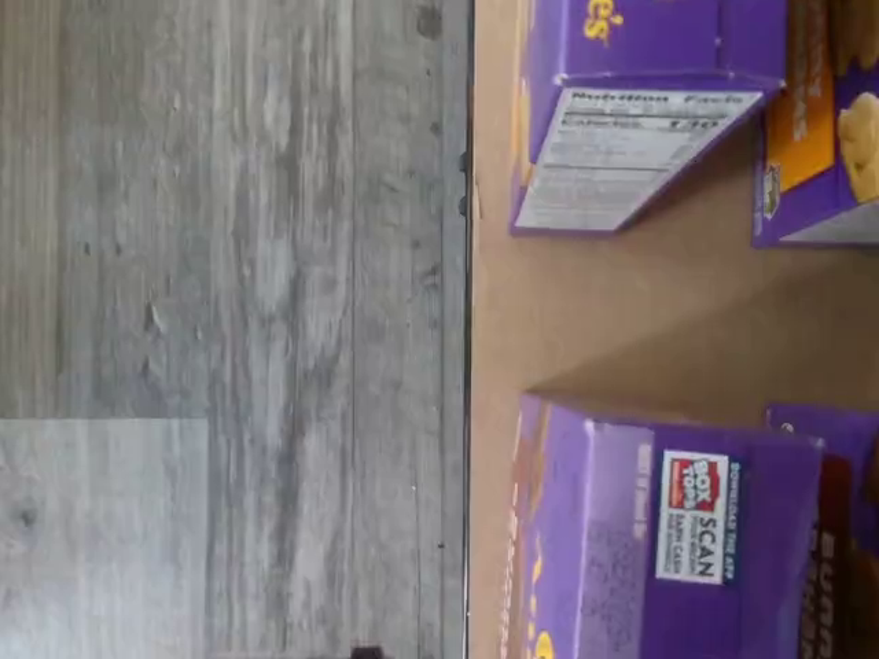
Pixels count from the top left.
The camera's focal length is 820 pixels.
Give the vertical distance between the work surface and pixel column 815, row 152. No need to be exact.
0.07 m.
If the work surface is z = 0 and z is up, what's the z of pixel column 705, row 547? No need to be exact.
0.20 m.
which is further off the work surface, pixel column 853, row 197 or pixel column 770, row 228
Pixel column 853, row 197.
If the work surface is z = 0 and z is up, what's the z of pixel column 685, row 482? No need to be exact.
0.20 m.
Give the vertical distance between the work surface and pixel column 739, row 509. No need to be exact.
0.20 m.
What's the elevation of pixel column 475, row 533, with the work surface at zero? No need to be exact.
0.00 m.
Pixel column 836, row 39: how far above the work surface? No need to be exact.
0.08 m.
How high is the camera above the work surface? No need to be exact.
0.36 m.
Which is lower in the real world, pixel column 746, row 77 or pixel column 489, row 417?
Pixel column 489, row 417.
